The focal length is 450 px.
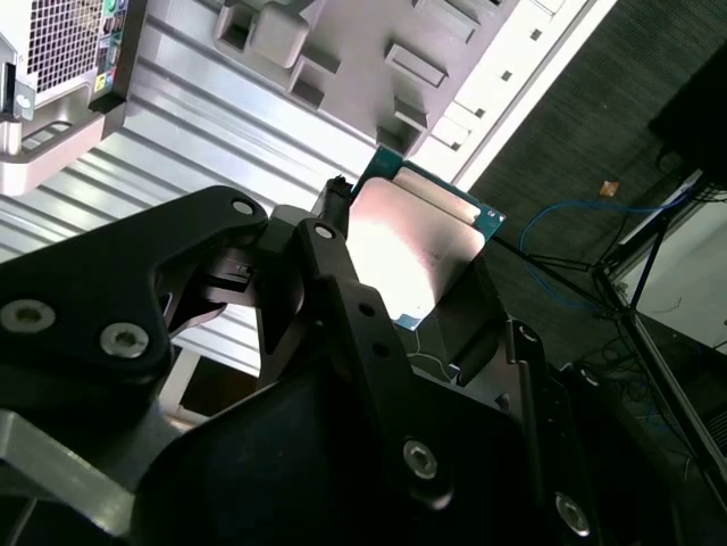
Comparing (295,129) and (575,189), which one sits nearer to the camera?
(295,129)

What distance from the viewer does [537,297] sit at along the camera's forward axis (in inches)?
63.71

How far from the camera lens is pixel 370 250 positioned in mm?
149

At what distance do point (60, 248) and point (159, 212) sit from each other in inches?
0.87

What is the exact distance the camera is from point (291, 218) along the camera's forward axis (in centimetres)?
12.2

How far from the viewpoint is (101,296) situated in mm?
68

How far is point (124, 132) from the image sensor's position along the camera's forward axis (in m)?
0.469

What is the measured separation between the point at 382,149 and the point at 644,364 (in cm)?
121.9

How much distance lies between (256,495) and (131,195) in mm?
536

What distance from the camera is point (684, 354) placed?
169.8cm

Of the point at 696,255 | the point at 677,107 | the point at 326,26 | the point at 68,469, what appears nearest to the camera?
the point at 68,469

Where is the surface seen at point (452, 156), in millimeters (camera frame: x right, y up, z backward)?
(93, 118, -462)

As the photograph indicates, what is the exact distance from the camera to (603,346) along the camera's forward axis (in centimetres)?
173.4

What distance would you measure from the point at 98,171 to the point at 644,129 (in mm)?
1334

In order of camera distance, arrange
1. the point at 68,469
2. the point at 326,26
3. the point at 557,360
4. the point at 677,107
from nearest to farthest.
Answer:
the point at 68,469 < the point at 326,26 < the point at 677,107 < the point at 557,360

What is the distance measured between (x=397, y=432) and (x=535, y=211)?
1.469 metres

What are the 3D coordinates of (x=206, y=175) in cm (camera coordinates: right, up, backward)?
(-17.2, 10.5, -49.5)

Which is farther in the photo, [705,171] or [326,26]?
[705,171]

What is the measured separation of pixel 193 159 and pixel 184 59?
0.335 feet

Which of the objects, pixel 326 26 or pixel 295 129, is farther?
pixel 295 129

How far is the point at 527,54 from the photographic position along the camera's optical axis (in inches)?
15.68

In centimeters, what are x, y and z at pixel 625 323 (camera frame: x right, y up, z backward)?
(70.6, -14.0, -119.6)

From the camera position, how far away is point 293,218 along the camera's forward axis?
122 mm
